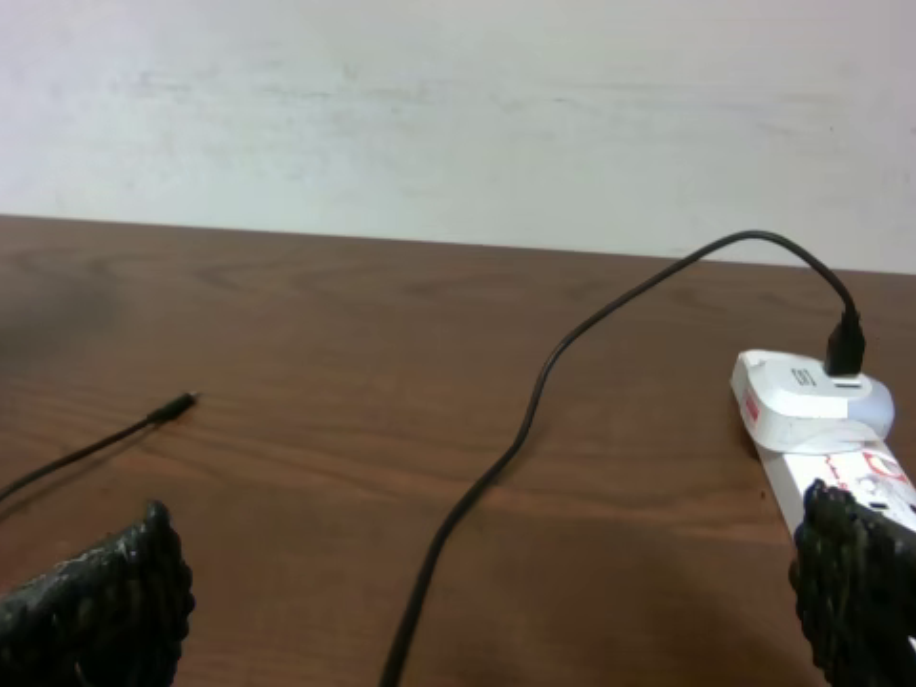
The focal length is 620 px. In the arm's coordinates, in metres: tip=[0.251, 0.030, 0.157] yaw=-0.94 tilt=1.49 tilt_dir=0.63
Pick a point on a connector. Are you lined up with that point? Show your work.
Connector: at (846, 344)
Where the gripper would land, going straight down: below the picture
Offset right in the picture ≈ 0.190 m
Offset up in the picture ≈ 0.214 m
Picture right, in the arm's axes = (cos(yaw), sin(yaw)) = (cos(-0.94), sin(-0.94)) = (0.590, -0.808)
Picture up, in the arm's axes = (-sin(yaw), cos(yaw)) = (0.808, 0.590)
Move = offset right * picture right + offset up * picture up = 0.190 * (0.590, -0.808) + 0.214 * (0.808, 0.590) = (0.285, -0.027) m
New position = tip + move = (0.251, 0.030) + (0.285, -0.027) = (0.536, 0.003) m
Length of the move = sqrt(0.285^2 + (-0.027)^2) = 0.286 m
Lined up (within 0.02 m)? 0.286 >= 0.02, so no
